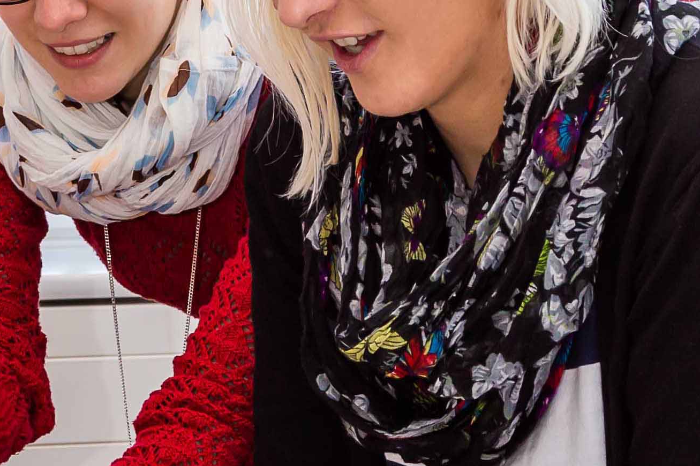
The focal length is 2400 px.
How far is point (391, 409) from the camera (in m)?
1.583
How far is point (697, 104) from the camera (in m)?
1.456
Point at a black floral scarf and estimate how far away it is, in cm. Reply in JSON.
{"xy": [487, 261], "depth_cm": 152.3}
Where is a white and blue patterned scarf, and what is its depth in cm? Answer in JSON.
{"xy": [135, 139], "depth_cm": 185.3}
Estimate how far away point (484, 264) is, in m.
1.524
